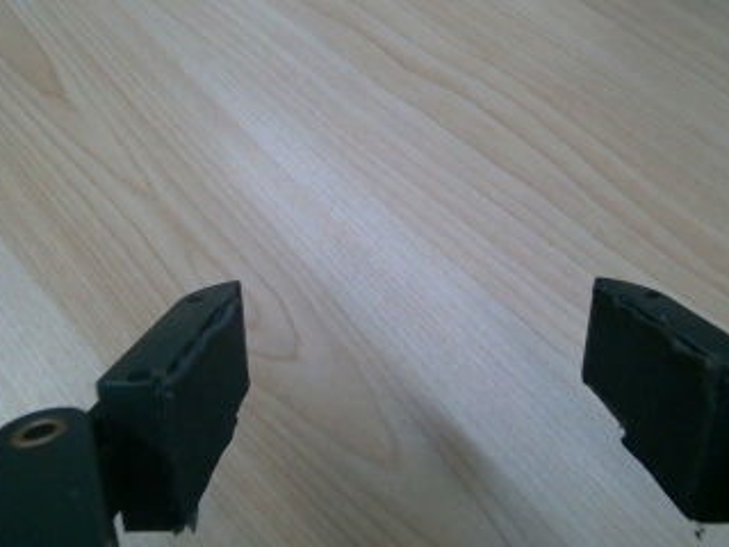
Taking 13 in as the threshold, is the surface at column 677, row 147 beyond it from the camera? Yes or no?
No
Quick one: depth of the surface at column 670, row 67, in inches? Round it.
~9 in
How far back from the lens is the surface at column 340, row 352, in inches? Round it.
~5 in
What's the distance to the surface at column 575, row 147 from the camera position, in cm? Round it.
~18 cm
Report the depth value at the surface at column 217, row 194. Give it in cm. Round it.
~15 cm
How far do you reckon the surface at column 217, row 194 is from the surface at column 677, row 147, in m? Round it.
~0.18 m
